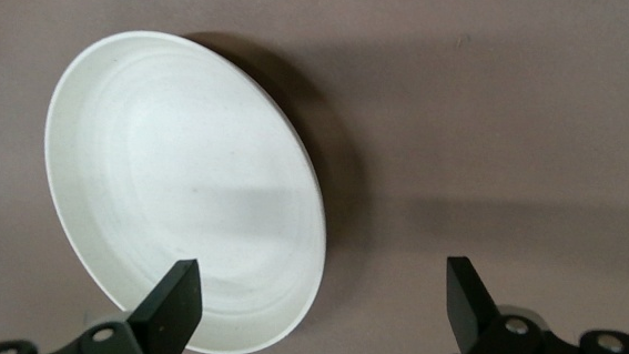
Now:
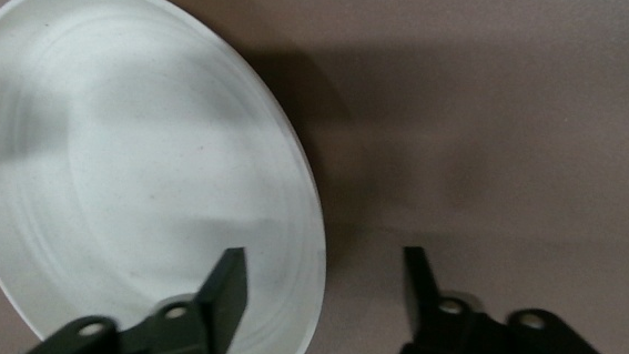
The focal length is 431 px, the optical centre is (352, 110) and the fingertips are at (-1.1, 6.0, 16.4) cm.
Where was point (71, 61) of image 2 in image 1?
[132, 85]
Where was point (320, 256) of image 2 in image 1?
[324, 227]
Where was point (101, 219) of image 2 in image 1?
[153, 206]
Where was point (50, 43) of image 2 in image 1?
[117, 73]
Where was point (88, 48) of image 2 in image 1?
[144, 76]
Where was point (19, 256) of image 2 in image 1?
[91, 235]
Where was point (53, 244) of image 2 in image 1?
[116, 227]
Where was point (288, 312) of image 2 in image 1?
[302, 272]
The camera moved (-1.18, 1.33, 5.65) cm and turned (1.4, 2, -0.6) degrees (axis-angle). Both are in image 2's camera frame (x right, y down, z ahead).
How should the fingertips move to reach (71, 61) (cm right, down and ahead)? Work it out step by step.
In image 1: (132, 85)
Lens distortion: small
Without the rotation = (132, 85) rotated by (-1.4, -2, 0.6) degrees = (113, 93)
Shift in x = 113 - 71 = 42 px
Pixels from centre = 113 - 352 = -239 px
Depth = (focal length * move right - pixels from centre * move ahead) / shift = (431 * (-1.18) - (-239) * 5.65) / 42 = (-508.58 - (-1350.35)) / 42 = 841.77 / 42 = 20.0 cm
Right of the camera ~ -13.2 cm
Down from the camera ~ -2.3 cm
From the fingertips = (right, down, depth) - fingertips = (-13.2, -2.3, 20.0) - (-1.1, 6.0, 16.4) = (-12.1, -8.3, 3.6) cm
If I closed now, would that point be between the fingertips? no
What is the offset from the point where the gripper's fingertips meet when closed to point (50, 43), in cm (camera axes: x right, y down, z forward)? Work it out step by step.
In image 1: (117, 73)
Lens distortion: small
Without the rotation = (117, 73) rotated by (-1.4, -2, 0.6) degrees = (98, 80)
Shift in x = 98 - 50 = 48 px
Pixels from centre = 98 - 352 = -254 px
Depth = (focal length * move right - pixels from centre * move ahead) / shift = (431 * (-1.18) - (-254) * 5.65) / 48 = (-508.58 - (-1435.1)) / 48 = 926.52 / 48 = 19.3 cm
Right of the camera ~ -13.7 cm
Down from the camera ~ -3.0 cm
From the fingertips = (right, down, depth) - fingertips = (-13.7, -3.0, 19.3) - (-1.1, 6.0, 16.4) = (-12.6, -9.0, 2.9) cm
If I closed now, would that point be between the fingertips? no
